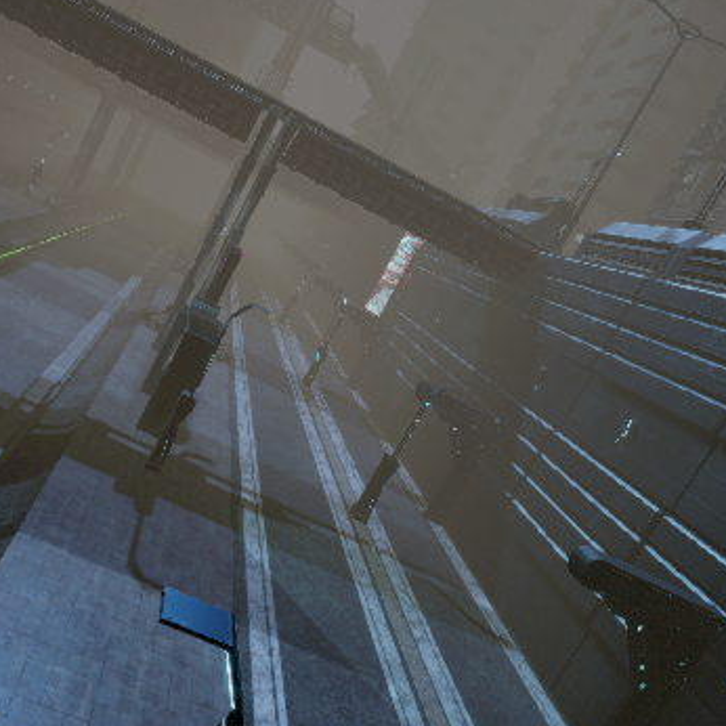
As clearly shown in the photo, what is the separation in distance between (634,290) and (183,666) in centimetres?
1893

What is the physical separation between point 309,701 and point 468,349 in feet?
73.0

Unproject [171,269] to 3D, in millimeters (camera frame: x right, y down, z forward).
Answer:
(-15481, -7510, 51602)

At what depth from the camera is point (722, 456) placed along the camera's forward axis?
1865cm

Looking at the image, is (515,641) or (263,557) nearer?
(263,557)

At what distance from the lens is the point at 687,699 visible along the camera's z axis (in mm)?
16411

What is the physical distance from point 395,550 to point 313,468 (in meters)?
4.82

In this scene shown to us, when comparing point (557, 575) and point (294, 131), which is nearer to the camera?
point (557, 575)

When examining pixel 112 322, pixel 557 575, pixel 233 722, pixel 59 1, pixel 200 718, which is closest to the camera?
pixel 233 722

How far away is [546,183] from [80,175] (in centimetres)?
4506

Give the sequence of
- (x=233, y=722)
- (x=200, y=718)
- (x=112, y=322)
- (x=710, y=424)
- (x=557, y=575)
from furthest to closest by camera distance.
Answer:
(x=112, y=322)
(x=557, y=575)
(x=710, y=424)
(x=200, y=718)
(x=233, y=722)

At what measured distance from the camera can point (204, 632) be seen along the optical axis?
14.4ft

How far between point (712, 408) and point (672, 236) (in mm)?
8274

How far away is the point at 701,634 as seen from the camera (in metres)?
16.4

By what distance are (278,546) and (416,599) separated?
4737 millimetres

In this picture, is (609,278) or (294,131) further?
(294,131)

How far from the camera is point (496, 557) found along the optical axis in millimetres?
24828

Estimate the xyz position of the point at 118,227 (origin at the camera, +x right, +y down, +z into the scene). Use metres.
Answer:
(-25.26, -13.96, 65.38)

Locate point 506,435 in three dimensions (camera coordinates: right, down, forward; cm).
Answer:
(529, 270, 2720)

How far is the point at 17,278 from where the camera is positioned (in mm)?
32270

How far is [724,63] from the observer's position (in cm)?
6167

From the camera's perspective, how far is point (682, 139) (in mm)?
62754

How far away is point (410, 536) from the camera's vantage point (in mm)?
25507
